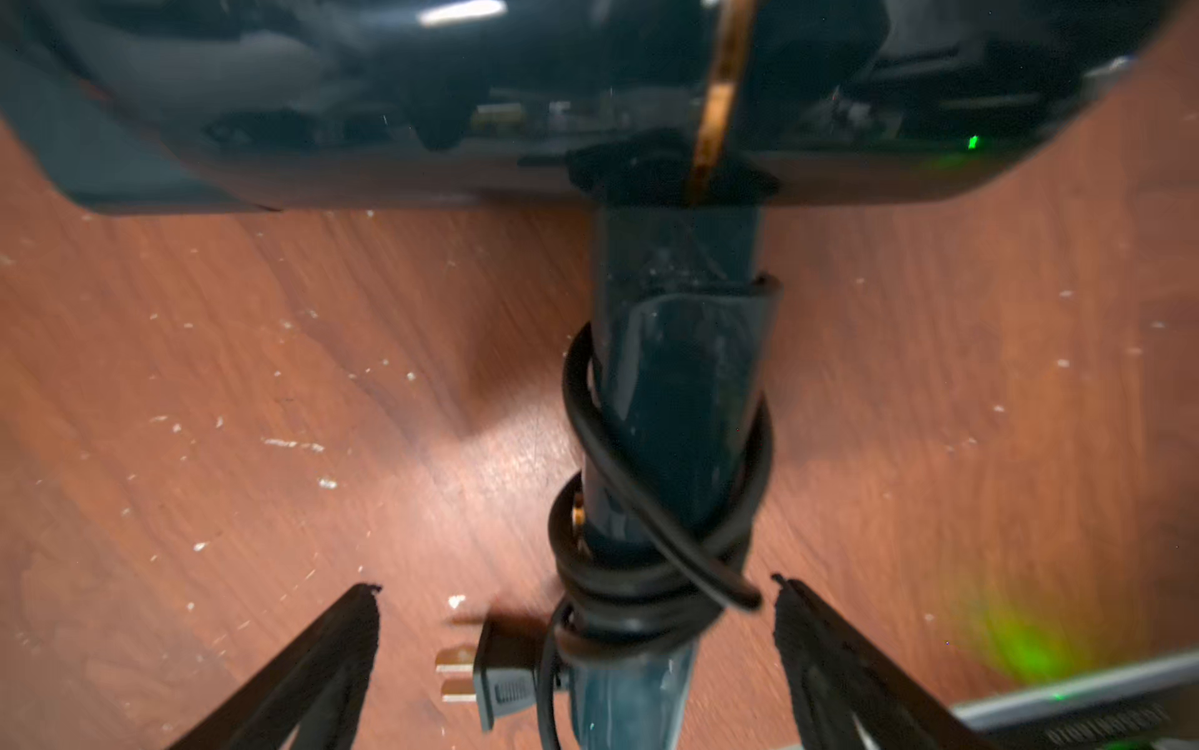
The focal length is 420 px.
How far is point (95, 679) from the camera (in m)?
0.154
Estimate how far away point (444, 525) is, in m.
0.127
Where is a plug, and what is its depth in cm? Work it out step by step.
Location: (497, 667)
Endpoints: (477, 644), (524, 709)
Size in the image = sqrt((524 - 477)**2 + (709 - 644)**2) = 80 px
Actual size ~ 2.8 cm
Distance from the camera = focal length * actual size / size in the image = 420 * 2.8 / 80 = 14.7 cm
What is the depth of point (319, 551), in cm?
13.3
